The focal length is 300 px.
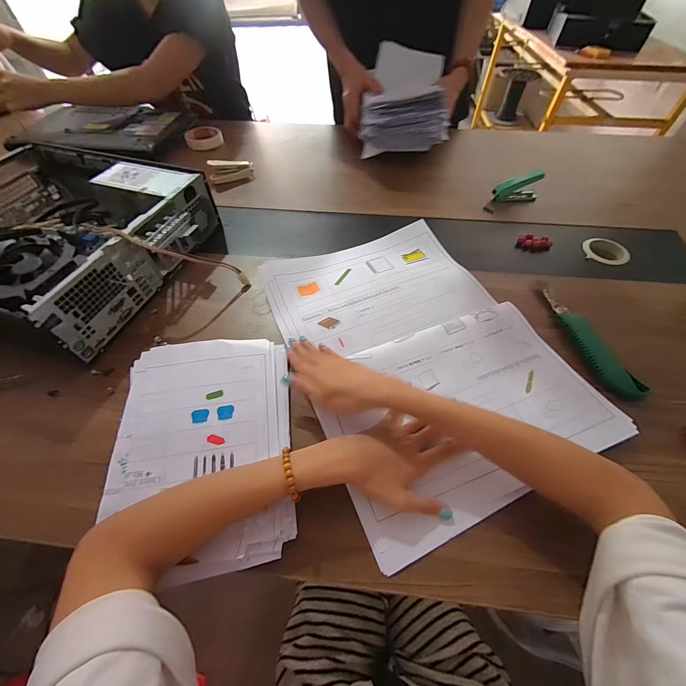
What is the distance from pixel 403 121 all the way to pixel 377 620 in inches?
34.03

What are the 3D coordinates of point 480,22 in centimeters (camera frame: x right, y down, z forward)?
(30.7, -71.7, 68.1)

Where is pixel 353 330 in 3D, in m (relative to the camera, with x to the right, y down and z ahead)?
(0.015, -0.017, 0.426)

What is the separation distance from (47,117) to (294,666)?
1.250 meters

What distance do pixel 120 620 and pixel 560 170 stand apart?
104.8cm

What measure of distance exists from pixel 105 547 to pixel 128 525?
0.69 inches

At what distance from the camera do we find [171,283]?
1.595 ft

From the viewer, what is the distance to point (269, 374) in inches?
14.67

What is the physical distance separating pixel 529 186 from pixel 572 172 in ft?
0.734

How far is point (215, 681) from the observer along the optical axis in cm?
73.5

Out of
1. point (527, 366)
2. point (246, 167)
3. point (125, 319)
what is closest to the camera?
point (527, 366)

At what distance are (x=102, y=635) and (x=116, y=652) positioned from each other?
0.050 feet

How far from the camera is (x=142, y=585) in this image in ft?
0.754

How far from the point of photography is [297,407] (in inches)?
14.17

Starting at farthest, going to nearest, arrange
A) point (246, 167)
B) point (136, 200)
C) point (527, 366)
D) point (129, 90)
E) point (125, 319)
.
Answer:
point (129, 90) > point (246, 167) > point (136, 200) > point (125, 319) > point (527, 366)

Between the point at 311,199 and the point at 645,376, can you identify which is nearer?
the point at 645,376

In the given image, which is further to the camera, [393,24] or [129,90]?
[129,90]

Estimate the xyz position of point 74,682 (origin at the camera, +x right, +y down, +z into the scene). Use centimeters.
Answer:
(-14.3, 18.1, 16.2)

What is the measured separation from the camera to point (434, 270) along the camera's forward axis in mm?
489

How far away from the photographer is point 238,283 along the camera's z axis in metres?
0.487

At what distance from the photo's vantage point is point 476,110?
2.187 meters

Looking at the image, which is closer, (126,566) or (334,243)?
(126,566)

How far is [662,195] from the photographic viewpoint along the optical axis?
59.7 centimetres
